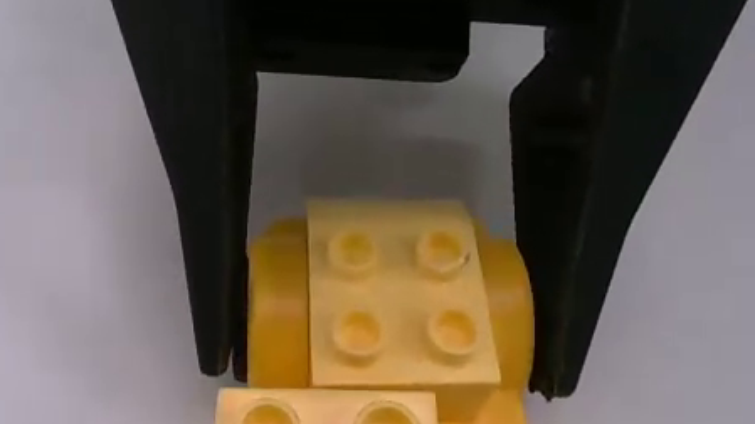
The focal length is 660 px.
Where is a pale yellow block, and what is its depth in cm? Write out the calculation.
Position in the image: (399, 318)
Endpoints: (310, 311), (488, 311)
Size in pixels = 488 − 310 = 178 px
Physical size ≈ 3.1 cm
Depth = focal length × physical size ÷ size in pixels = 660 × 3.1 ÷ 178 = 11.5 cm
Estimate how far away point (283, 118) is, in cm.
19.5
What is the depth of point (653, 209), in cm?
18.2
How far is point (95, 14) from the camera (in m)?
0.218
